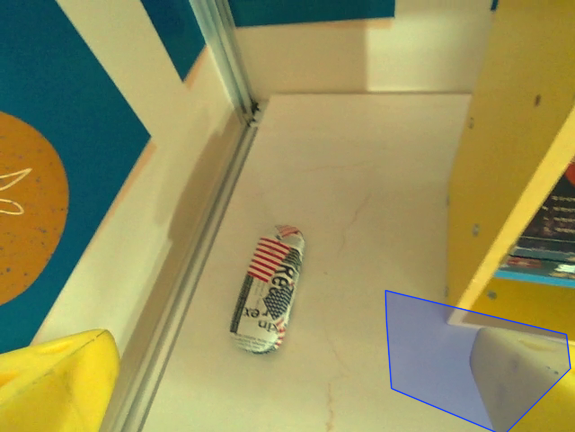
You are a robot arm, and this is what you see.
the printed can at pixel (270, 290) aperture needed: 0.06 m
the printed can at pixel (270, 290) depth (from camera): 0.40 m
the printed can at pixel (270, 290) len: 0.16 m
